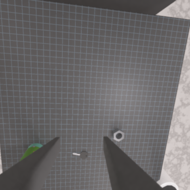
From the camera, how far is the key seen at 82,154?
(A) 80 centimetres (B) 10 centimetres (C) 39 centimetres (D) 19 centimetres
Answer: (C)
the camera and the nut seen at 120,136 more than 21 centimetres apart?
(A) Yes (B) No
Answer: (A)
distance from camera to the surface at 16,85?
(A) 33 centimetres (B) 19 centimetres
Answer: (A)
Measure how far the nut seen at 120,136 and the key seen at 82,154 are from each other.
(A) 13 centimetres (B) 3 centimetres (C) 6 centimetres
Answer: (A)
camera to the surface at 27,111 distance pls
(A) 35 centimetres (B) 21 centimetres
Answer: (A)
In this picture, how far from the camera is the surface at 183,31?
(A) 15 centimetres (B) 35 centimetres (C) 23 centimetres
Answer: (B)
